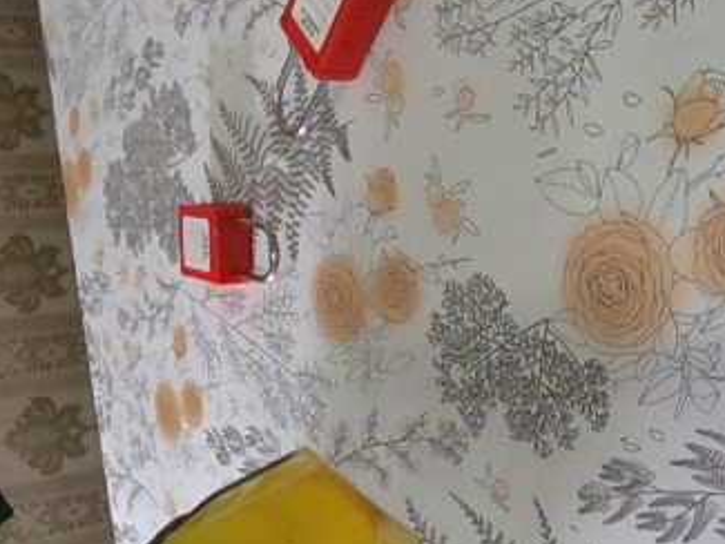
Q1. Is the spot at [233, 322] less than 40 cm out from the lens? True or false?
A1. False.

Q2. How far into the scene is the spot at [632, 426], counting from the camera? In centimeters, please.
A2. Roughly 27.1 cm.

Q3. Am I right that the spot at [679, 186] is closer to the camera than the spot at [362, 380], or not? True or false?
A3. True.

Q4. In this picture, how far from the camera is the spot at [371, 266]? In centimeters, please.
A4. Roughly 36.9 cm.

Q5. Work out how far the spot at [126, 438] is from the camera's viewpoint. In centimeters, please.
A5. Roughly 62.0 cm.

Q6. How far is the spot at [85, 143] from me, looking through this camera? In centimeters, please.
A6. Roughly 63.4 cm.

